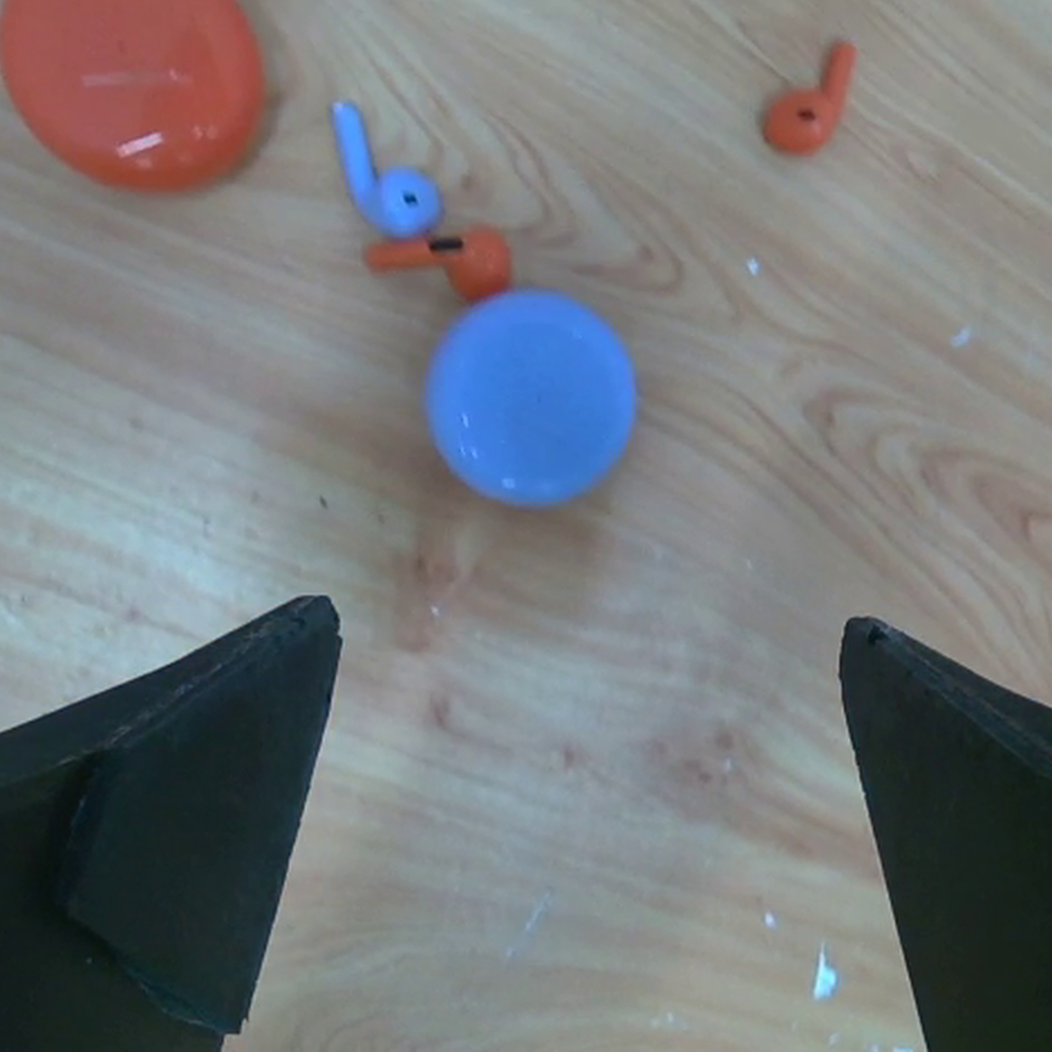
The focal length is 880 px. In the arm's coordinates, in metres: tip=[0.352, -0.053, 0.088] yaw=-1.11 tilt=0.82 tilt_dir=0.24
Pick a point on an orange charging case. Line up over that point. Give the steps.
Orange charging case: pixel (133, 77)
Spot straight below the gripper: (518, 573)
Gap right in the picture ≈ -0.083 m
Gap up in the picture ≈ 0.103 m
Picture right, in the arm's axes = (cos(yaw), sin(yaw)) = (cos(-1.11), sin(-1.11)) = (0.445, -0.896)
Picture up, in the arm's axes = (-sin(yaw), cos(yaw)) = (0.896, 0.445)
Move = gap right × picture right + gap up × picture up = -0.083 × (0.445, -0.896) + 0.103 × (0.896, 0.445) = (0.055, 0.120) m
Goal = tip + move = (0.352, -0.053) + (0.055, 0.120) = (0.407, 0.067) m
Length of the move = √(0.055² + 0.120²) = 0.132 m
Lined up already (within 0.02 m)? 0.132 ≥ 0.02, so no
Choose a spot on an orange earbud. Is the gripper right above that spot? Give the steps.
Orange earbud: pixel (804, 117)
Spot straight below the gripper: (518, 573)
Gap right in the picture ≈ 0.067 m
Gap up in the picture ≈ 0.115 m
Picture right, in the arm's axes = (cos(yaw), sin(yaw)) = (cos(-1.11), sin(-1.11)) = (0.445, -0.896)
Picture up, in the arm's axes = (-sin(yaw), cos(yaw)) = (0.896, 0.445)
Move = gap right × picture right + gap up × picture up = 0.067 × (0.445, -0.896) + 0.115 × (0.896, 0.445) = (0.133, -0.009) m
Goal = tip + move = (0.352, -0.053) + (0.133, -0.009) = (0.485, -0.062) m
Length of the move = √(0.133² + (-0.009)²) = 0.133 m
Lined up (within 0.02 m)? 0.133 ≥ 0.02, so no
